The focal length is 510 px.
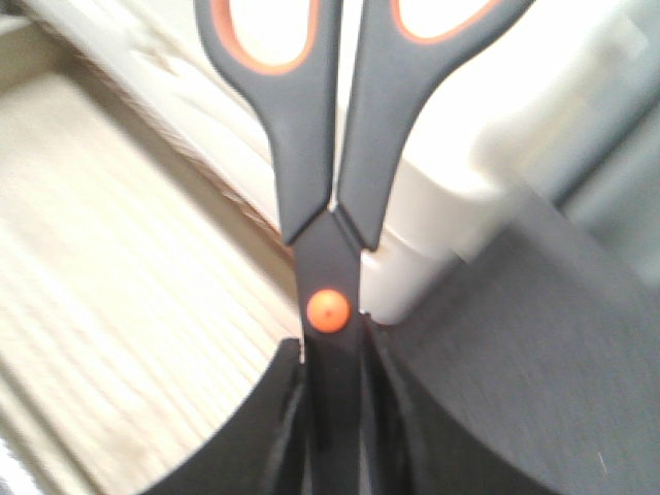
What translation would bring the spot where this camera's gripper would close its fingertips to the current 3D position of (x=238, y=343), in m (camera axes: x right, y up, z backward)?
(-0.060, -0.038, -0.213)

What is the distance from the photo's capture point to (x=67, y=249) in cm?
33.3

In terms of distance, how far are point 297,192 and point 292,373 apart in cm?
3.9

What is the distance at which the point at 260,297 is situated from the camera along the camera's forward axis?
0.348 metres

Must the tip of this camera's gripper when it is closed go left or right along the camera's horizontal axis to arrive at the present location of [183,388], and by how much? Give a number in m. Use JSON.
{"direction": "left", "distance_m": 0.089}

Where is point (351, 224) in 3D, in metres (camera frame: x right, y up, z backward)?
(0.005, 0.002, -0.111)

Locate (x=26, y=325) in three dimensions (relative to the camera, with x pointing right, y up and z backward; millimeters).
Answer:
(-179, -53, -305)

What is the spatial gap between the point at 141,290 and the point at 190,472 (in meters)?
0.284

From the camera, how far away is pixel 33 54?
1.251 ft

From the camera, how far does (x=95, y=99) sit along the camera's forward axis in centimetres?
39.8

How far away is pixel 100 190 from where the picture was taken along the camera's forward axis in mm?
360

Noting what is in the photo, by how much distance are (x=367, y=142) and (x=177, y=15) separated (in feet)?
0.547

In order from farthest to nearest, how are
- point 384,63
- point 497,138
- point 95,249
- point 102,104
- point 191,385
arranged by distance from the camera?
1. point 102,104
2. point 95,249
3. point 191,385
4. point 497,138
5. point 384,63

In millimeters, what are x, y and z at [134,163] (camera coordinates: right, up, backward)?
(-142, 53, -378)

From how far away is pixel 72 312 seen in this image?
1.031 feet

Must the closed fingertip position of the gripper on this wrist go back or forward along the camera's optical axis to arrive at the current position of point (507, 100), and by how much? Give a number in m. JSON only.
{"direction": "forward", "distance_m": 0.105}

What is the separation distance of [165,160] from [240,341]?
15.3 centimetres

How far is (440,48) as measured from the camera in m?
0.103

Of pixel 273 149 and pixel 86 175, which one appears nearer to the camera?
pixel 273 149

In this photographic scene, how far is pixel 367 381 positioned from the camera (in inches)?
3.94

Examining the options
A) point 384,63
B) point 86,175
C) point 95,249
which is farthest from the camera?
point 86,175

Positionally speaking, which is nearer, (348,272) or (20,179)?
(348,272)

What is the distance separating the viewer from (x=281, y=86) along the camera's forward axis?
106 mm

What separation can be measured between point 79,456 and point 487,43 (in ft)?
0.933

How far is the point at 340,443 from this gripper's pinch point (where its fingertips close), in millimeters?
16

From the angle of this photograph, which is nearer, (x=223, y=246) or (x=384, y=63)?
(x=384, y=63)
